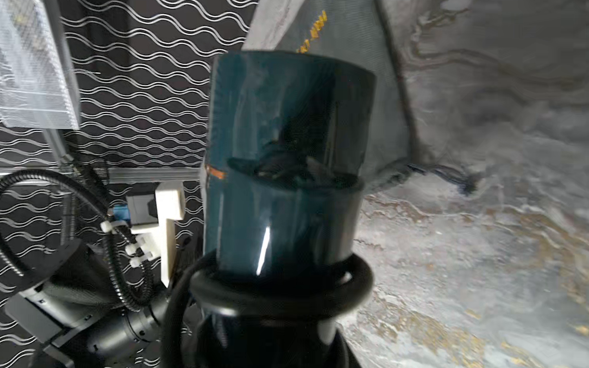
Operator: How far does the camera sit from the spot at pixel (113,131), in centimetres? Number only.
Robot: 71.0
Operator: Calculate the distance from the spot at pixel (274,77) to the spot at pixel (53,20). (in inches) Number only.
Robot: 19.0
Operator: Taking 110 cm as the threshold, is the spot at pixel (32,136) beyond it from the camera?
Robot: no
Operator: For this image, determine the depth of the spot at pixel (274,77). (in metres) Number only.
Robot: 0.064
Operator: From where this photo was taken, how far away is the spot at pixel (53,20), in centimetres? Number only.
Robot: 35.1
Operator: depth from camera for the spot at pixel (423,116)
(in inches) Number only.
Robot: 8.9
